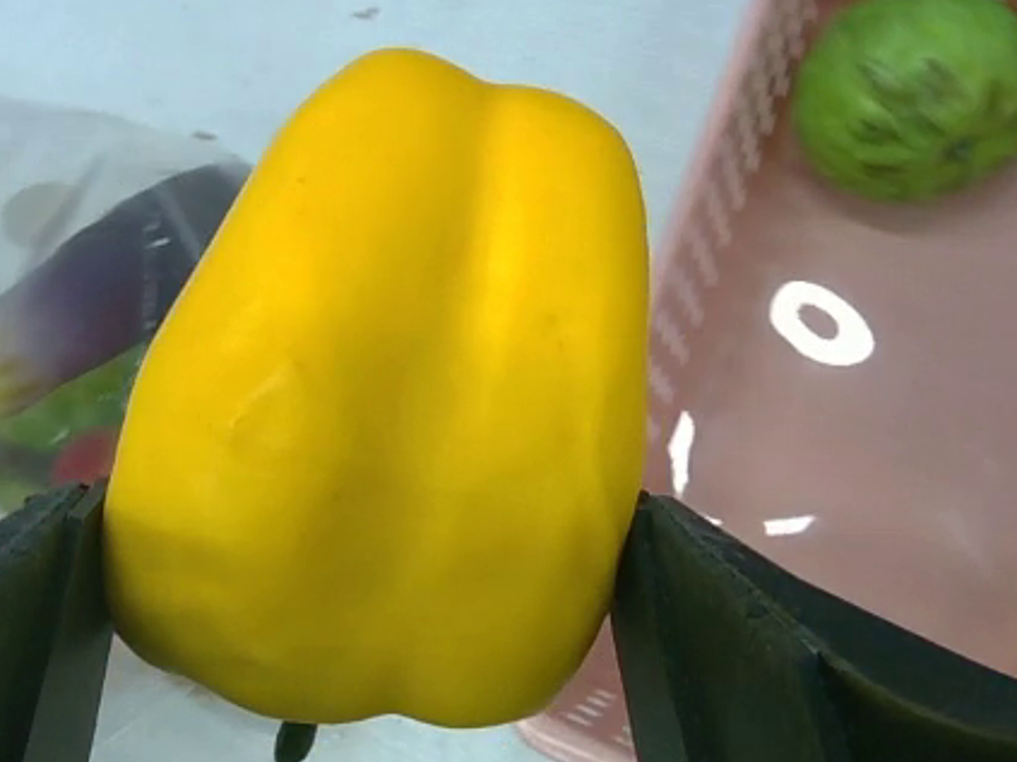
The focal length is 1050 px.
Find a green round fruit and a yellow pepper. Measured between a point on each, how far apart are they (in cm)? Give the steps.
Green round fruit: pixel (926, 75), depth ≈ 30.8 cm
Yellow pepper: pixel (373, 486), depth ≈ 11.7 cm
Offset across the image ≈ 19.2 cm
Depth offset = 30.8 - 11.7 = 19.1 cm
Total distance = sqrt(offset across the image^2 + depth offset^2) = sqrt(19.2^2 + 19.1^2) = 27.1 cm
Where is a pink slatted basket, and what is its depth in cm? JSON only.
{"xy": [982, 402], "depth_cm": 34.9}
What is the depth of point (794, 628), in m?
0.090
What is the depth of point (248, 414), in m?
0.114
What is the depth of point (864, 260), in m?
0.371
